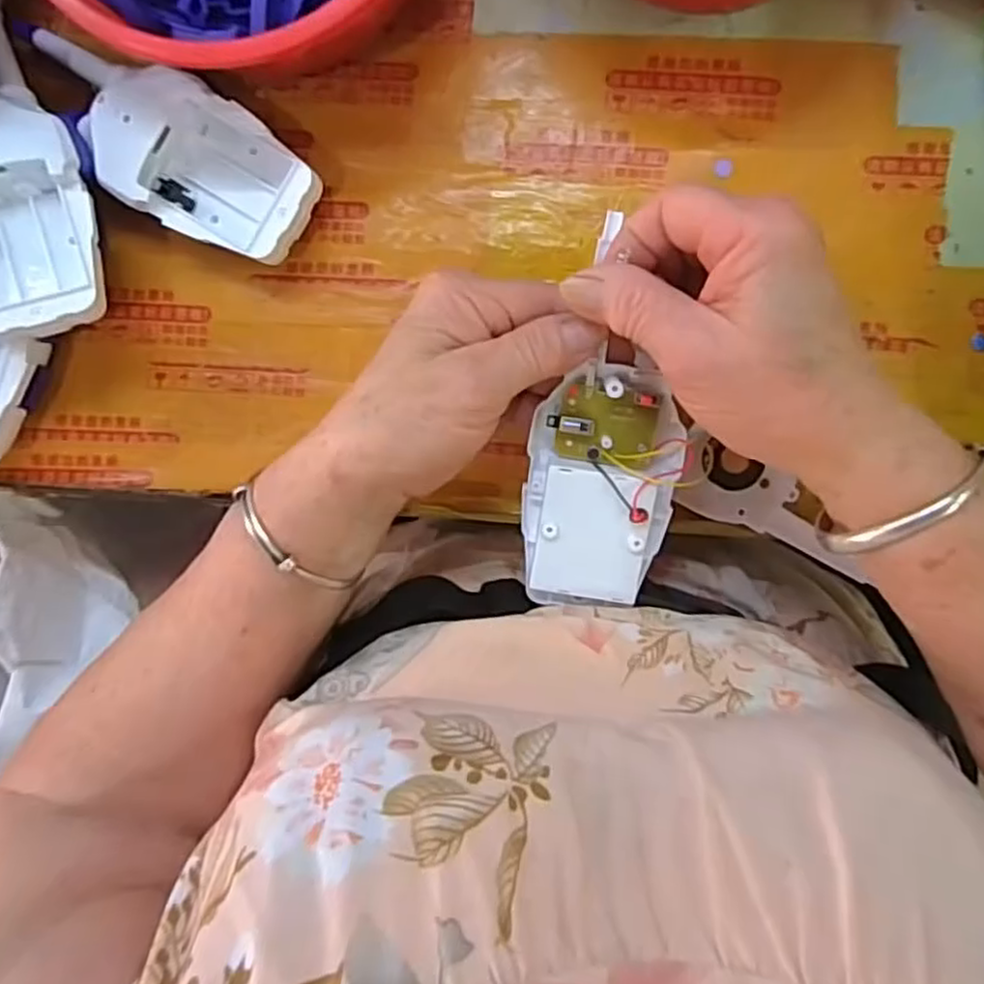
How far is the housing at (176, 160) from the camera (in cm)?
34.3
